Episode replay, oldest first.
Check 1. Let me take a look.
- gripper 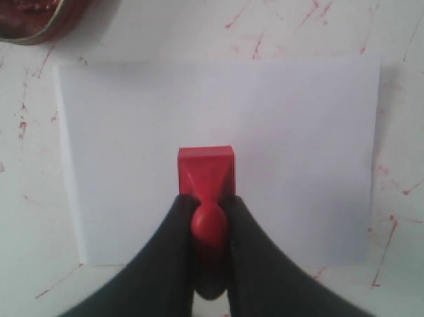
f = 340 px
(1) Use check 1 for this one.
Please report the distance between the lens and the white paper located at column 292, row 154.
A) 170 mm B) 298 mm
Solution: A
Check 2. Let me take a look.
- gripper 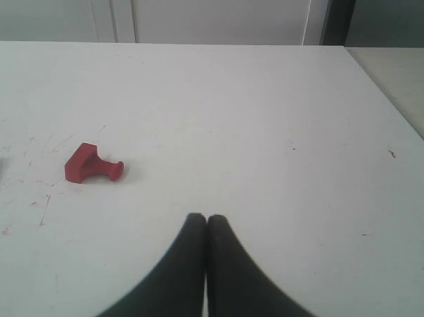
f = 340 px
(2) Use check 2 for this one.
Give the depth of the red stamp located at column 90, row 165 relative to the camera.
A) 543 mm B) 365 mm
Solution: B
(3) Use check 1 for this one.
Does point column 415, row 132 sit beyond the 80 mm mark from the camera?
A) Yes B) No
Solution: A
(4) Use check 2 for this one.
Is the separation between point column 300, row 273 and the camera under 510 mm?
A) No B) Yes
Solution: B
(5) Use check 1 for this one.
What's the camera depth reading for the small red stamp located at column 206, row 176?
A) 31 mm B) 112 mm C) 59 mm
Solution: B
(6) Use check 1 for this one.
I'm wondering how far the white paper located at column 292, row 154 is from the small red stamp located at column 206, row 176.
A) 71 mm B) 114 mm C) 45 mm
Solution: A
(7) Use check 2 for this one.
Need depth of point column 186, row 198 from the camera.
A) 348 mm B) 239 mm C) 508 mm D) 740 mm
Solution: A
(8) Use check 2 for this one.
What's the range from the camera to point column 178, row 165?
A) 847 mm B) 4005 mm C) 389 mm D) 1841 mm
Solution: C
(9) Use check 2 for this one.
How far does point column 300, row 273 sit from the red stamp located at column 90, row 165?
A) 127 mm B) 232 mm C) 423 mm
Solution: B
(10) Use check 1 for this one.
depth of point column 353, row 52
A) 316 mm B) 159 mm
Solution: B
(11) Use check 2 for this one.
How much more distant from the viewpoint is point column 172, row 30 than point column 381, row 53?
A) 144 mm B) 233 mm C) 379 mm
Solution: B
